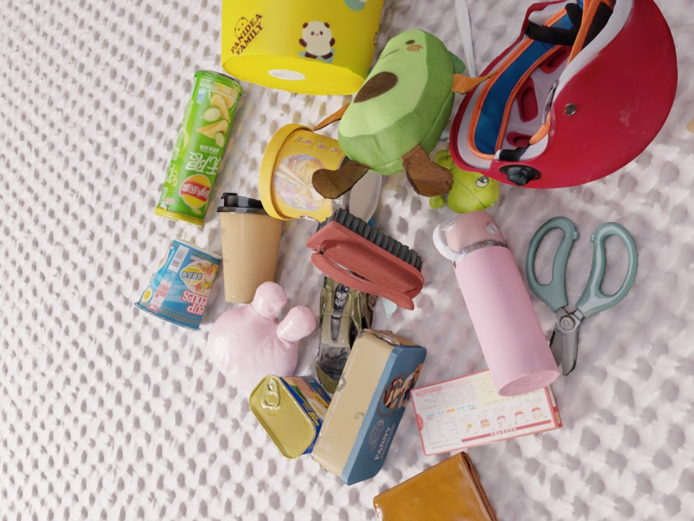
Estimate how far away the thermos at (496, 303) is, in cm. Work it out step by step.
Edges: (457, 216), (532, 391)
Physical span across the line of sight ≈ 20.1 cm
Apparent span = √((532 − 457)² + (391 − 216)²) = 190 px
Focal length ≈ 660 px
Distance from the camera = focal length × physical span ÷ apparent span = 660 × 20.1 ÷ 190 = 69.8 cm
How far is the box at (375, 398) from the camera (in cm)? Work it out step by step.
Edges: (399, 336), (342, 482)
Physical span across the line of sight ≈ 18.1 cm
Apparent span = √((399 − 342)² + (482 − 336)²) = 157 px
Distance from the camera = focal length × physical span ÷ apparent span = 660 × 18.1 ÷ 157 = 76.1 cm
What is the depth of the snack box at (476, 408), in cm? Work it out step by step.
Edges: (416, 422), (552, 393)
Physical span across the line of sight ≈ 15.4 cm
Apparent span = √((552 − 416)² + (422 − 393)²) = 139 px
Distance from the camera = focal length × physical span ÷ apparent span = 660 × 15.4 ÷ 139 = 73.1 cm
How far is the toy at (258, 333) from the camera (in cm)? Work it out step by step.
Edges: (228, 380), (308, 307)
Physical span across the line of sight ≈ 13.9 cm
Apparent span = √((308 − 228)² + (380 − 307)²) = 108 px
Distance from the camera = focal length × physical span ÷ apparent span = 660 × 13.9 ÷ 108 = 84.9 cm
